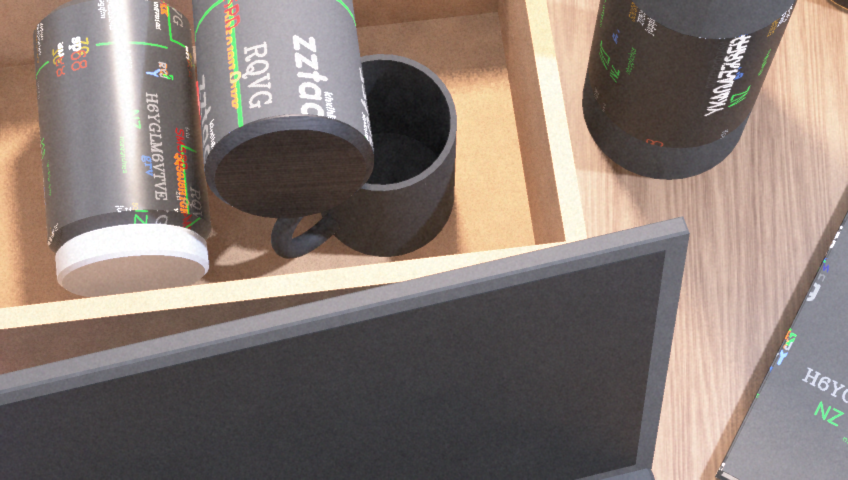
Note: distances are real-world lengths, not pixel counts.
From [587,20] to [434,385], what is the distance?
30.3cm

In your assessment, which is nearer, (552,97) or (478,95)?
(552,97)

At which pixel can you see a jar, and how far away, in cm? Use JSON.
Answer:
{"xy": [121, 147], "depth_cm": 76.3}

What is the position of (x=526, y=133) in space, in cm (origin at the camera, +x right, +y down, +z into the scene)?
(5.1, -5.3, 83.5)

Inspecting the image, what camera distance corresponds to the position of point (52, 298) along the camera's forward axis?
0.845 m

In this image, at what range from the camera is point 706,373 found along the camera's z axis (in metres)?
0.833

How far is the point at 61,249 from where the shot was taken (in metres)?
0.767

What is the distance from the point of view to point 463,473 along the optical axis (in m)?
0.756

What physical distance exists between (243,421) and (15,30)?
300 millimetres

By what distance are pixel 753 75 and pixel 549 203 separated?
113 millimetres

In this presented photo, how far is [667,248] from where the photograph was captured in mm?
630

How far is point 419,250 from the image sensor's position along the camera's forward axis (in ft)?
2.803

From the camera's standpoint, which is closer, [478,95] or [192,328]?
[192,328]

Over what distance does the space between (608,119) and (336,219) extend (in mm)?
147

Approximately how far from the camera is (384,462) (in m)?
0.727

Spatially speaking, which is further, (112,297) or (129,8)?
(129,8)

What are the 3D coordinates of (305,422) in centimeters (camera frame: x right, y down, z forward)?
(-4.8, 7.4, 67.7)

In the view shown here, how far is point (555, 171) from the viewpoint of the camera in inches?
29.24
